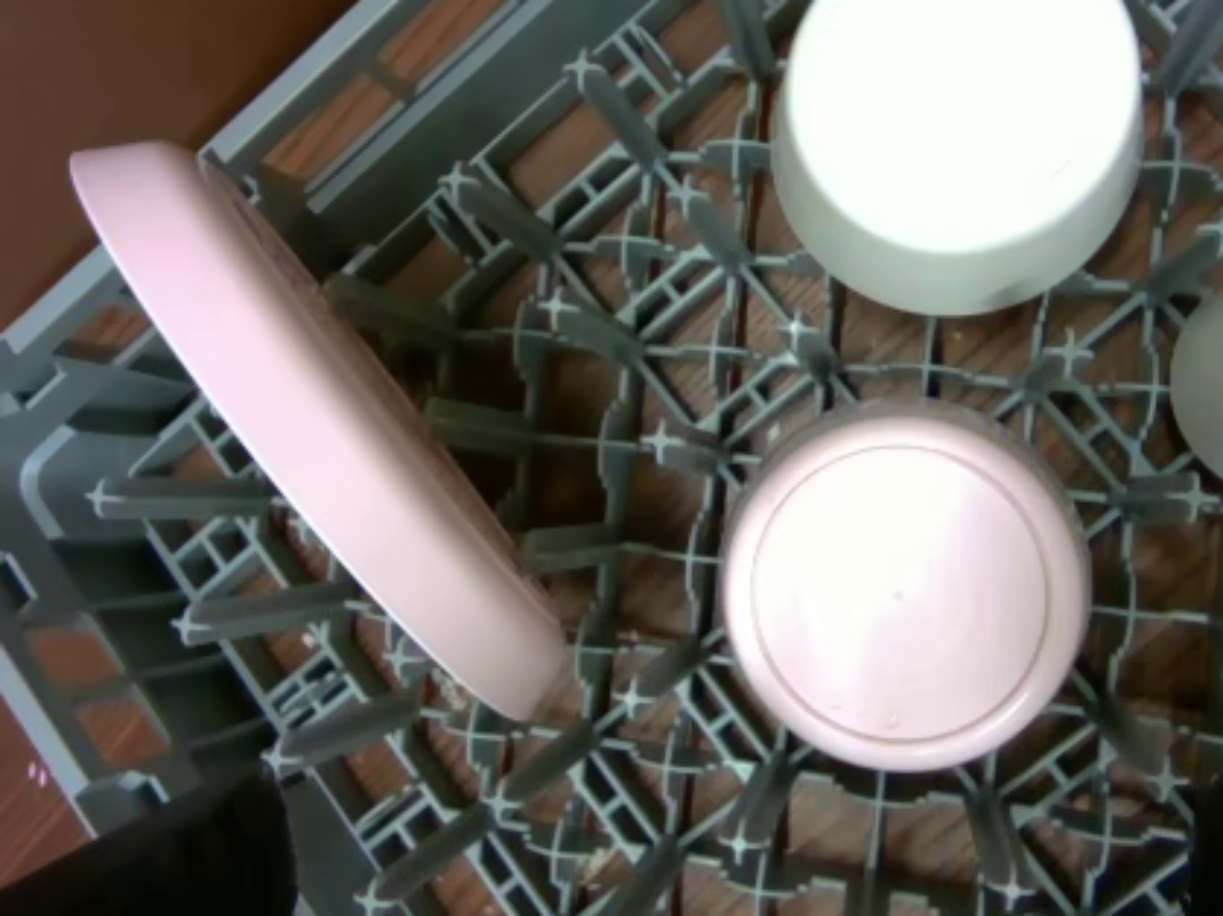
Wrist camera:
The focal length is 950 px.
<question>To get to the white bowl at 950,112, what vertical direction in the photo does the rack at 16,535 need to move in?</question>
<answer>up</answer>
<question>Please state how far the rack at 16,535 has to travel left/right, up/down and forward/back, in directions relative to the camera, to get to the pink bowl at 909,593. Report lengths in millimetres. No need to be exact.</question>
<answer>right 307 millimeters, down 11 millimeters and back 76 millimeters</answer>
<question>which direction does the white bowl at 950,112 have to move sideways to be centered in the pic?</question>
<answer>left</answer>
